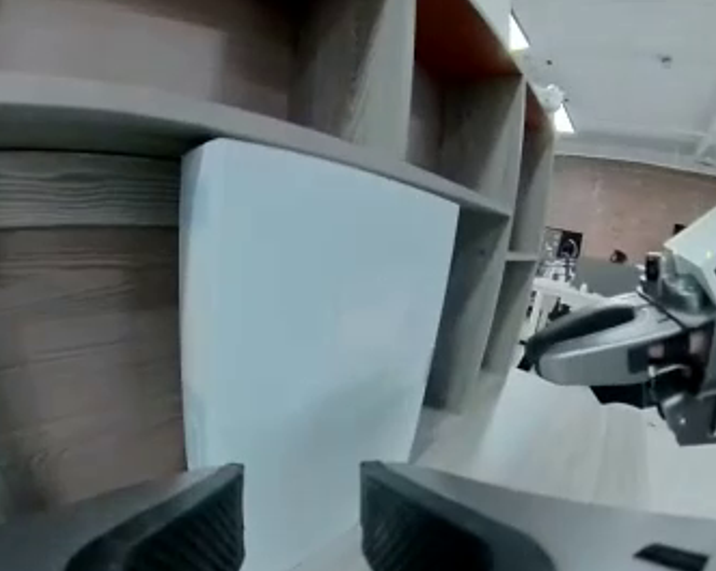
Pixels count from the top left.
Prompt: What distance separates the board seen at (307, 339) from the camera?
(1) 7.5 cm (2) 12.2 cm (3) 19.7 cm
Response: 3

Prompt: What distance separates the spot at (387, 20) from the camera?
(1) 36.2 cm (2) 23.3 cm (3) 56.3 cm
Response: 2

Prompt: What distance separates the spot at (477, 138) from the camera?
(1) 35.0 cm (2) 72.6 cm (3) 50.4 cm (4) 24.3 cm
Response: 3

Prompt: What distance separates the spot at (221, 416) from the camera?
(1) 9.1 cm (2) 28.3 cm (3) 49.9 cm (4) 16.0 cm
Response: 4

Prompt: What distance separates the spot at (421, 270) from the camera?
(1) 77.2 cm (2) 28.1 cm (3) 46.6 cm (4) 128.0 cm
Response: 2

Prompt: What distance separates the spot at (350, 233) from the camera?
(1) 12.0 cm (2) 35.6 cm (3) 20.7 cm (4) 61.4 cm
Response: 3

